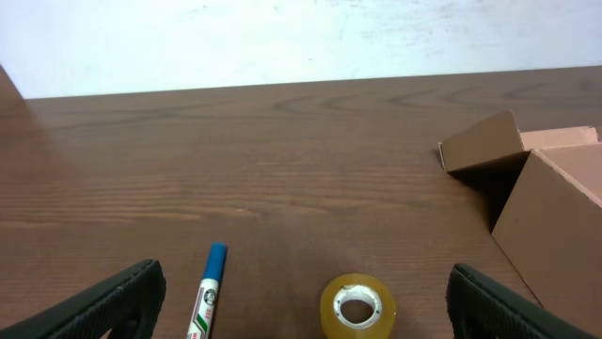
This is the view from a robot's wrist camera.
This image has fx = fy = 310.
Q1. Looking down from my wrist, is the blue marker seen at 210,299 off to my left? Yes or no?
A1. Yes

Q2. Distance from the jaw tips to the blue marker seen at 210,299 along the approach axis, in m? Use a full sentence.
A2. The fingertips would draw even with the blue marker seen at 210,299 after a forward move of 0.10 meters.

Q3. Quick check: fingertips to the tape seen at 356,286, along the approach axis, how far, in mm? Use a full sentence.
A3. The axial distance from the jaws to the tape seen at 356,286 is 104 millimeters.

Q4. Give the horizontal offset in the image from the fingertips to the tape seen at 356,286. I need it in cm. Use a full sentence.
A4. In the left-right direction, the tape seen at 356,286 is displaced from the claw by 4 centimeters to the right.

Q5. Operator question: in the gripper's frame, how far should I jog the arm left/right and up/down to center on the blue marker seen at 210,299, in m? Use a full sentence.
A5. To line the gripper up with the blue marker seen at 210,299 in its own frame, it should move 0.07 meters to the left and 0.13 meters down.

